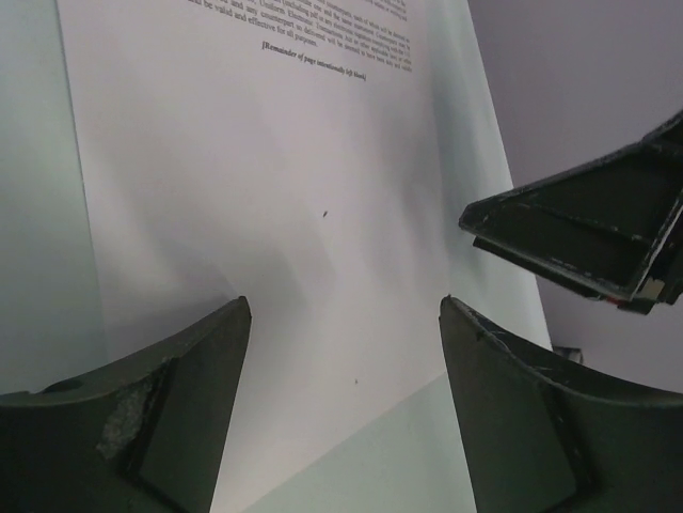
In this image, the sheet at (276,181) is behind pixel (64,257) by roughly 5.7cm.
From where the picture was taken, pixel (154,275) is about 13.0cm away.
Relative to the camera, pixel (213,222) sits at a depth of 14.6cm.
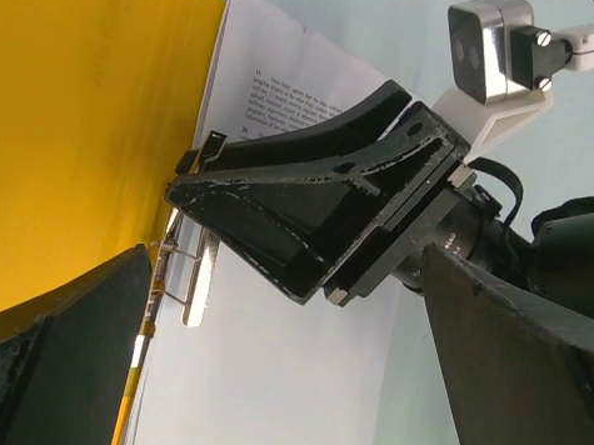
In this image, the clip at (198,278) is behind pixel (300,280) by roughly 3.4cm.
From where the picture was taken, pixel (328,139) is about 25.1cm away.
Relative to the camera, pixel (305,388) sits at a depth of 34.8cm.
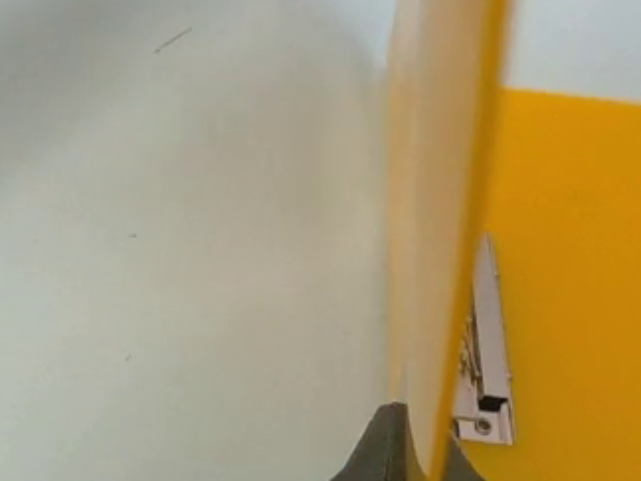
In this image, pixel (547,280) is behind pixel (125,478) by roughly 5.7cm.
From where the picture was taken, the metal clip at (485,371) is about 27.4cm away.
Relative to the camera, pixel (527,14) sits at a depth of 43.1cm.
